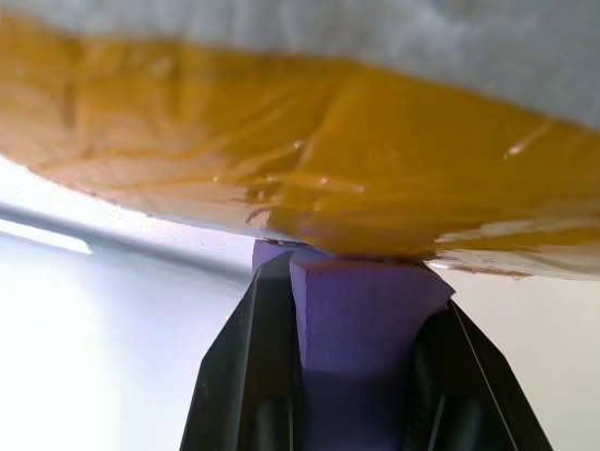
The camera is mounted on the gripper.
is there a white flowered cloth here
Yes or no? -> no
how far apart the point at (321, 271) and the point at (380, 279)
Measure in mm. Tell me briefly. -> 9 mm or so.
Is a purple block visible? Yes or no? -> yes
